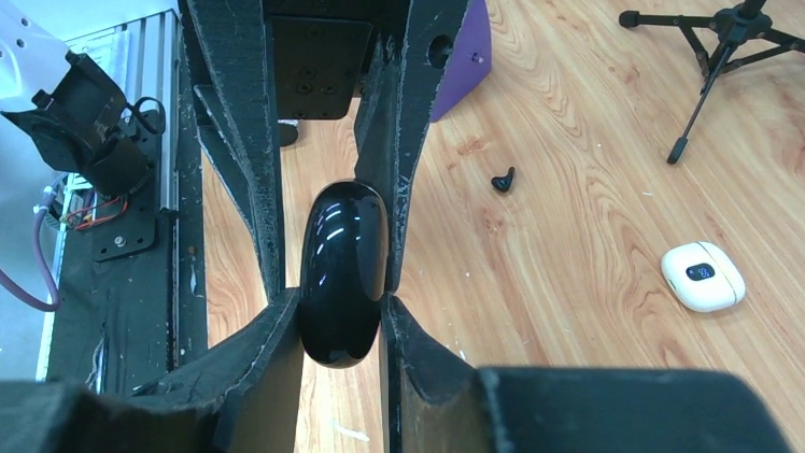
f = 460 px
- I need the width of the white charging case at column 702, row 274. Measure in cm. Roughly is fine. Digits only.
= 5
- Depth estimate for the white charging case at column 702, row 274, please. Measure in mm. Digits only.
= 339
